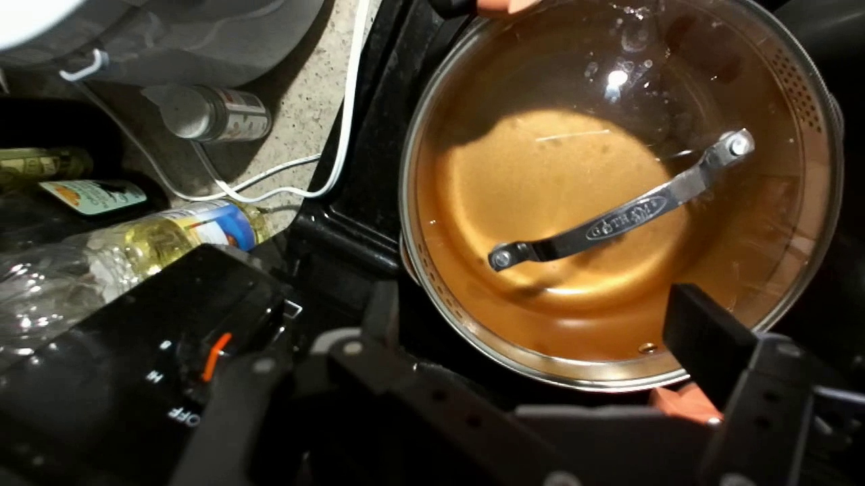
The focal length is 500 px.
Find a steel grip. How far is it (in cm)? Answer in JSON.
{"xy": [624, 221], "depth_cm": 22.0}
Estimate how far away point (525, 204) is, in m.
0.405
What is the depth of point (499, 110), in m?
0.383
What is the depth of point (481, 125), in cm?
38.7
